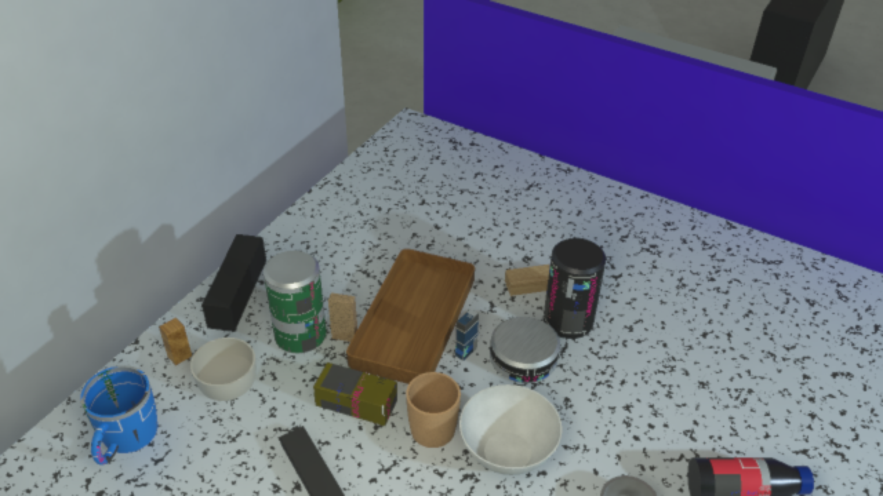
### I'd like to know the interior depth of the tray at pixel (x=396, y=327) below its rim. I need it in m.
0.021

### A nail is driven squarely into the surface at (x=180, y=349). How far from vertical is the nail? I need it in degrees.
89

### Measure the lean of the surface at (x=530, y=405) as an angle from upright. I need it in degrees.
25

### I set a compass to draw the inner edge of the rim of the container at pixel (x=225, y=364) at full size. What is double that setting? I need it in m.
0.072

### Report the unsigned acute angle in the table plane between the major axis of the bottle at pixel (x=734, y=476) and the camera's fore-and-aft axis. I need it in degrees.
89

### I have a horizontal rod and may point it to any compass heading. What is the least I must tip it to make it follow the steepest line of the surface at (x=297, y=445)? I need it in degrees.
0

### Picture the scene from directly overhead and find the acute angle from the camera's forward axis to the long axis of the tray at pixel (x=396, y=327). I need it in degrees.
18

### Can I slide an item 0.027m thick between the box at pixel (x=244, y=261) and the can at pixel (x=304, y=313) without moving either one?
yep

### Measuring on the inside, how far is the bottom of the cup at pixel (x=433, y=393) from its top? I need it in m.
0.064

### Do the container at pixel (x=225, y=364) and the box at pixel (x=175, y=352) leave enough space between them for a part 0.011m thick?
yep

